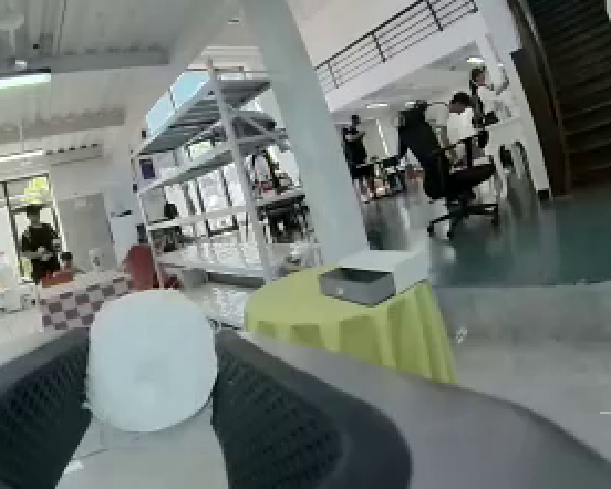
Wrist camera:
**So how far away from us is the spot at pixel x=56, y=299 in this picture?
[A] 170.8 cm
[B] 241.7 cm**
A

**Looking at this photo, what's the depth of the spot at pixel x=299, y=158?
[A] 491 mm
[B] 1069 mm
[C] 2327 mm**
C

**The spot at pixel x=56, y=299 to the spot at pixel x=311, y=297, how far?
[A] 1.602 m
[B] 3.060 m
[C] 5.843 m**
A

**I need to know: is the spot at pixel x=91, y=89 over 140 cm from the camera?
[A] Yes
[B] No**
A

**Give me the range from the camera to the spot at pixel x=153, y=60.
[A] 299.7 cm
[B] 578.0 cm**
A

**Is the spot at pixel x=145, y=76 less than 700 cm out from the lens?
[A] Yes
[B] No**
A

